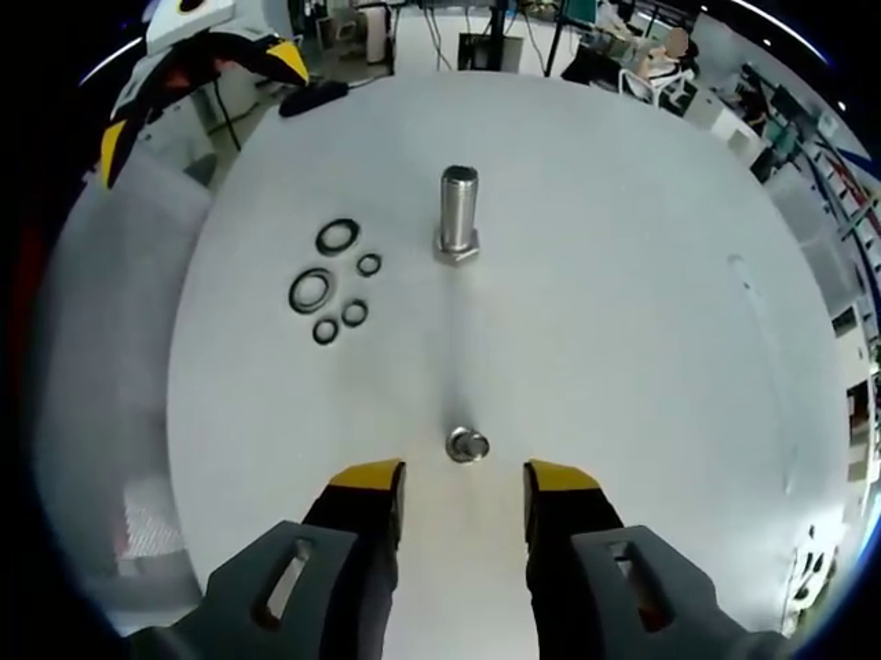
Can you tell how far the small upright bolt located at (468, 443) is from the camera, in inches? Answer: About 5.8 inches.
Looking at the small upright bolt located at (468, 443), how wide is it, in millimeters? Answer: Approximately 23 millimeters.
